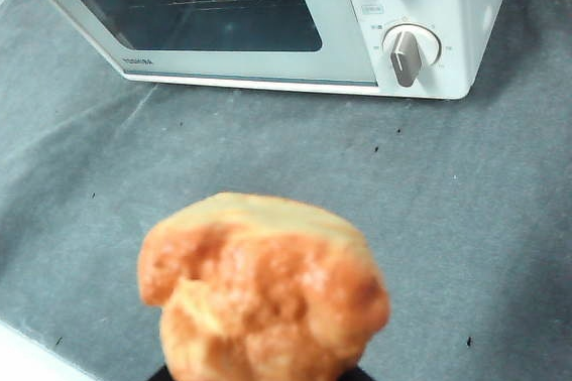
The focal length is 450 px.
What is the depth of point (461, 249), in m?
0.307
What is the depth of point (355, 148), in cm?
37.5
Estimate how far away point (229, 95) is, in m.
0.464
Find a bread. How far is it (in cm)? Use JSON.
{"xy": [265, 284], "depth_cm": 7.9}
